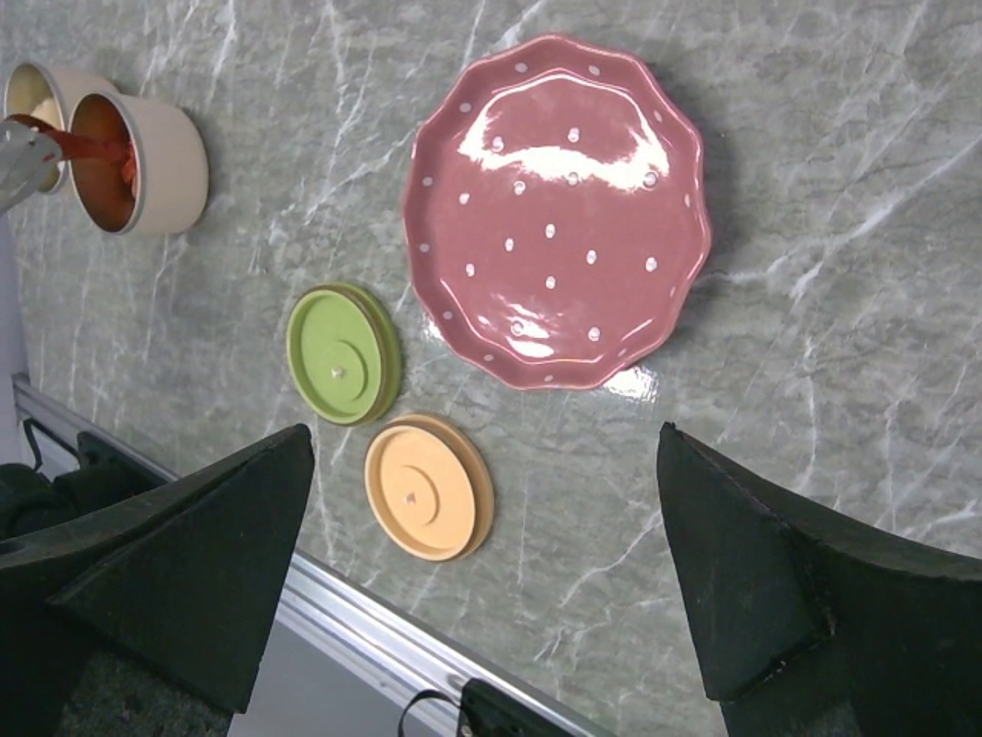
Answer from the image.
| the pink dotted plate located at (557,223) lateral position vs fingertips | 3.6 cm right |
| the green lid located at (339,360) left/right of gripper | Left |
| the pink dotted plate located at (557,223) offset from the gripper tips along pointing direction | 20.6 cm |
| the green lid located at (339,360) ahead of fingertips along the gripper's pointing direction | 22.0 cm |
